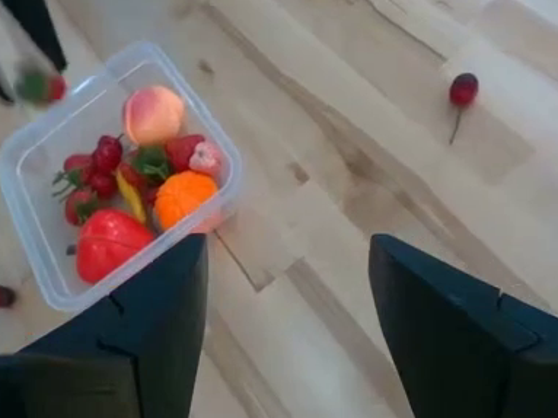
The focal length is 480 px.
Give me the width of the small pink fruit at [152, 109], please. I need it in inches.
2

